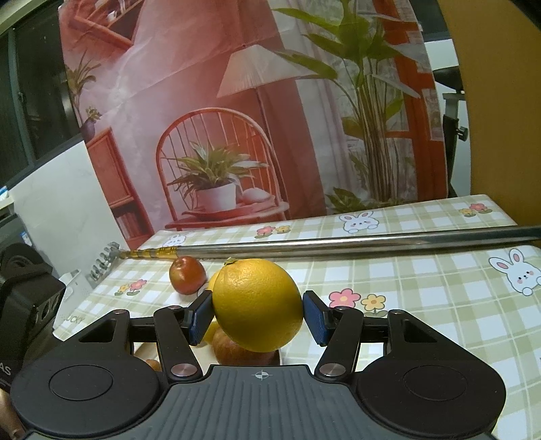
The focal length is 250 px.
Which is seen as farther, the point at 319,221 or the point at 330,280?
the point at 319,221

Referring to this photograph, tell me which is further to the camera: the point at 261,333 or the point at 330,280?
the point at 330,280

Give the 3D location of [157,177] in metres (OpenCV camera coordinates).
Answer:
(-0.356, -0.207, 0.817)

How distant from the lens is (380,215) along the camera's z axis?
0.465 metres

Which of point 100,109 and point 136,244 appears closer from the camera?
point 100,109

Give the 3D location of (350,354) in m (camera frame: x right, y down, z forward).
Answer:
(0.026, 0.034, 0.064)

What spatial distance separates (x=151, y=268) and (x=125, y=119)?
560 millimetres

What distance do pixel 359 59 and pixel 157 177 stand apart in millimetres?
738

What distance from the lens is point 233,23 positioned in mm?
510

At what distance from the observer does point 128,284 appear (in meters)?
0.503

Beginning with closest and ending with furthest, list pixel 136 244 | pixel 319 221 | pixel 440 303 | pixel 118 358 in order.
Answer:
pixel 118 358, pixel 440 303, pixel 319 221, pixel 136 244

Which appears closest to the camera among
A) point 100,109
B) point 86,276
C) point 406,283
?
point 406,283

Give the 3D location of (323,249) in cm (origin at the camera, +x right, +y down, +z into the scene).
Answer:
(10.1, 2.1, 39.1)

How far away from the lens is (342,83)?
544mm

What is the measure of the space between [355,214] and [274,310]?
450 millimetres

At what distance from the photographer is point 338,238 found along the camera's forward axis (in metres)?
0.382

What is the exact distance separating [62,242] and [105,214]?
378mm

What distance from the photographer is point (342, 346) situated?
6.9cm

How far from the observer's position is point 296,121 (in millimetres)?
629

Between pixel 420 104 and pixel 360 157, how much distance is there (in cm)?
24.1

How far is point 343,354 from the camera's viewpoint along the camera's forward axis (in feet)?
0.211

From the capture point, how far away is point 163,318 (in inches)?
3.54

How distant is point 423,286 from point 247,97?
617mm
